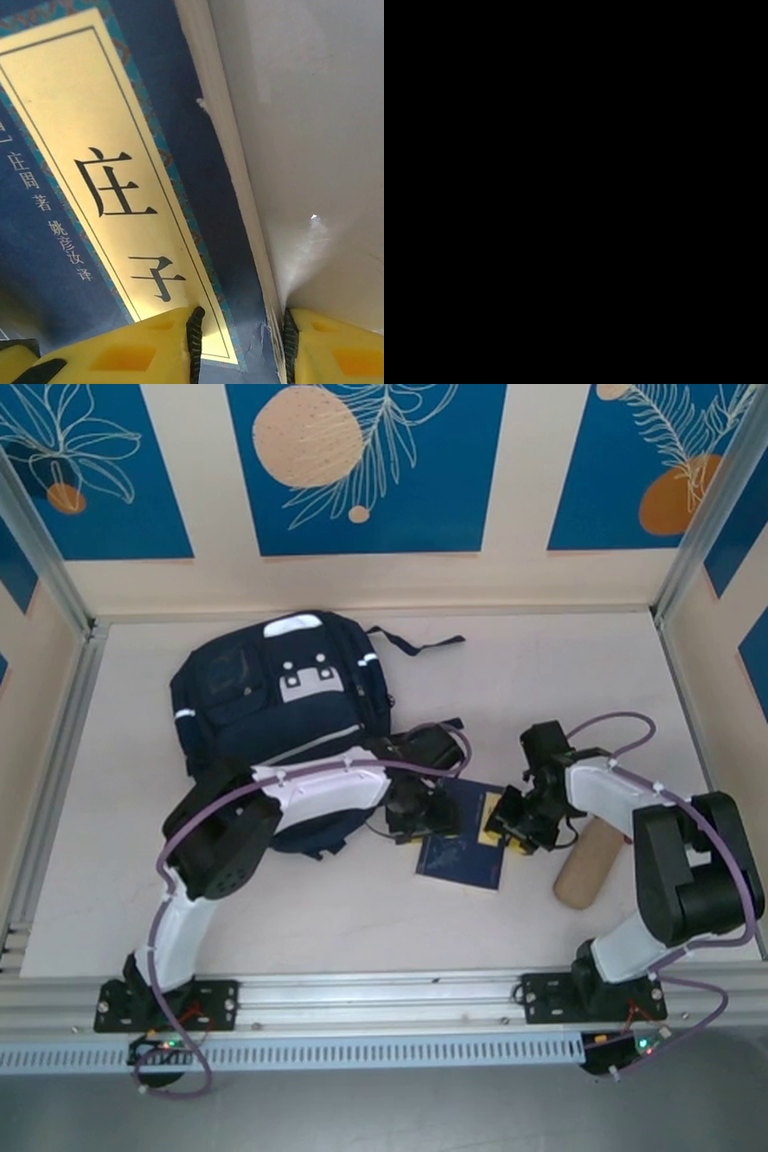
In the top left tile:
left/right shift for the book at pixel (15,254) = Left by 2.9 in
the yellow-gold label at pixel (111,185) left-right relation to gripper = Left
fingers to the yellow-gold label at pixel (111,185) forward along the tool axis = 0.3 in
